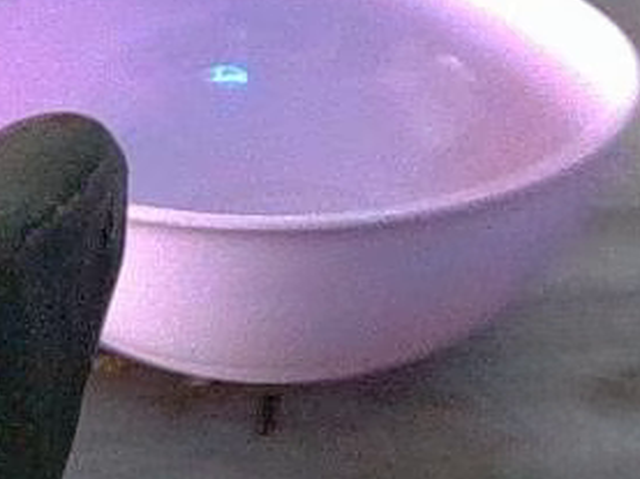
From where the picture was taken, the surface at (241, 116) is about 9 in away.
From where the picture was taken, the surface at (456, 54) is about 9 in away.
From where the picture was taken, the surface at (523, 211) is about 6 in away.
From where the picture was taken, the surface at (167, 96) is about 9 in away.
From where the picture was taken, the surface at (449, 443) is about 7 in away.
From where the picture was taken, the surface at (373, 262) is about 5 in away.
